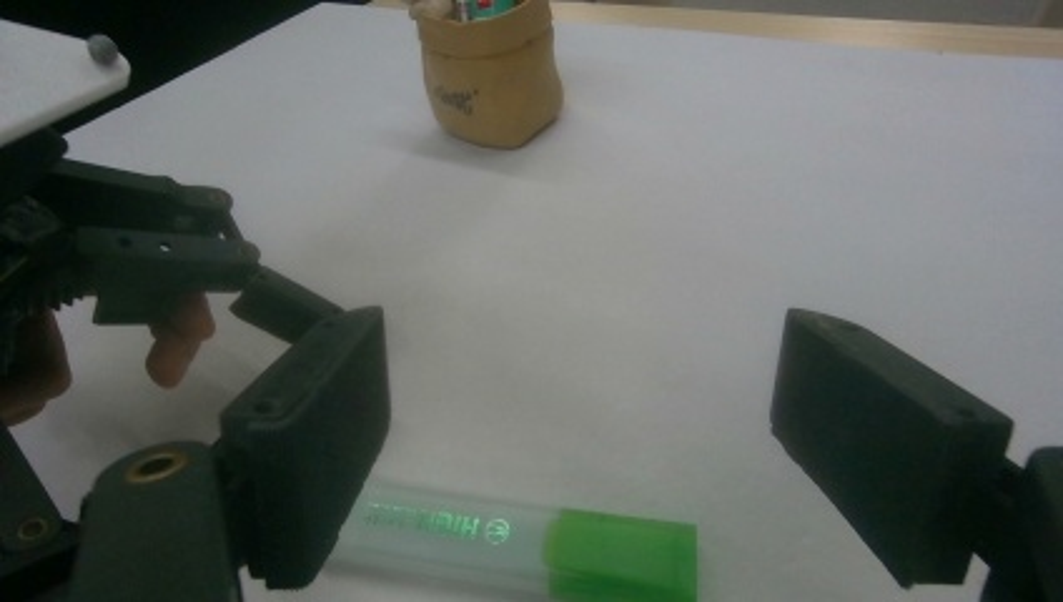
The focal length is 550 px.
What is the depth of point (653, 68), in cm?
38.0
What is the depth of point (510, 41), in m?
0.288
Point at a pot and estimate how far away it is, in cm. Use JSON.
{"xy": [492, 68], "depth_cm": 29.7}
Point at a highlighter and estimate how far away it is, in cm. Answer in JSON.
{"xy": [527, 538], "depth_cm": 17.1}
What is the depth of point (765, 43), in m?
0.381
